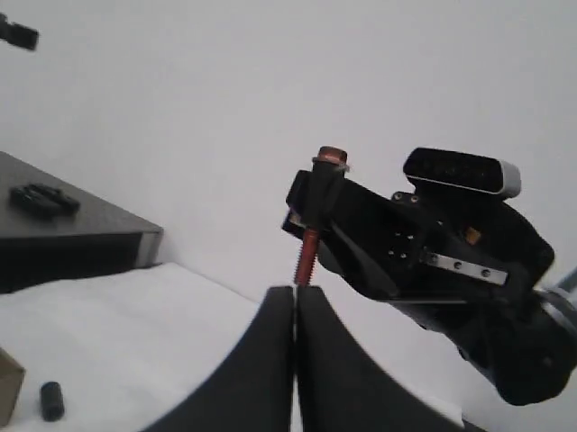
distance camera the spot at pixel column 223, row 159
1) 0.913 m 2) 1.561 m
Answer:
1) 0.913 m
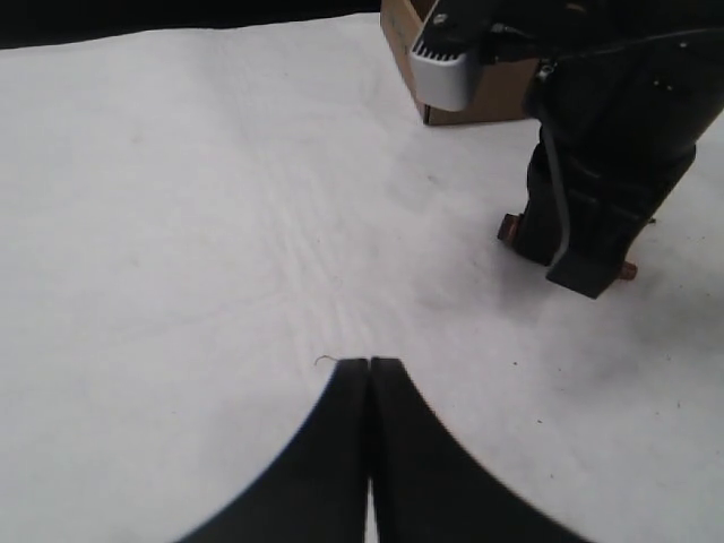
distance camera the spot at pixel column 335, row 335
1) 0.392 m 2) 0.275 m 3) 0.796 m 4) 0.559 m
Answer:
2) 0.275 m
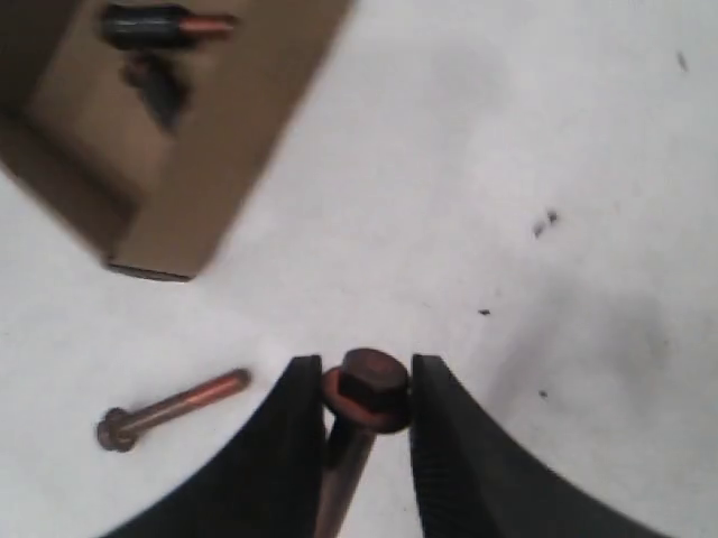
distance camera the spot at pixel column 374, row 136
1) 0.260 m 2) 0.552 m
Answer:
1) 0.260 m
